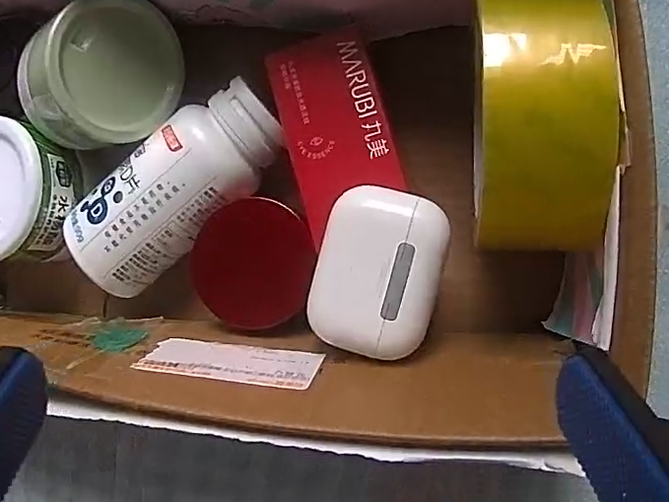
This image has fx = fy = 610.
In the camera image, is the tape roll up or down from the earbud case near (380, 272)?
up

For the tape roll, the stationary target, which direction must the earbud case near (380, 272) be moved horizontally in the image?
right

which direction does the tape roll need to be dragged to reach the red carton near (341, 122), right or left?
left

Assess: is the earbud case near (380, 272) too wide for a finger spread of 1 inch?
Yes

